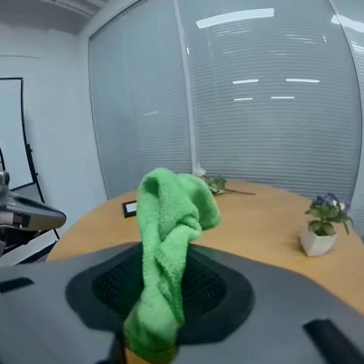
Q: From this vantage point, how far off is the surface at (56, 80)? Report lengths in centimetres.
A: 89.2 centimeters.
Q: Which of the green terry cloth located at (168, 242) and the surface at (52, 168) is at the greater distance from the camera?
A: The surface at (52, 168).
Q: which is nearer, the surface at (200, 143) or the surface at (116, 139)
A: The surface at (200, 143).
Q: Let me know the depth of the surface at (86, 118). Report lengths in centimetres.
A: 121.9 centimeters.
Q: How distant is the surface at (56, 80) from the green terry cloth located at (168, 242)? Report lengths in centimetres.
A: 193.5 centimeters.
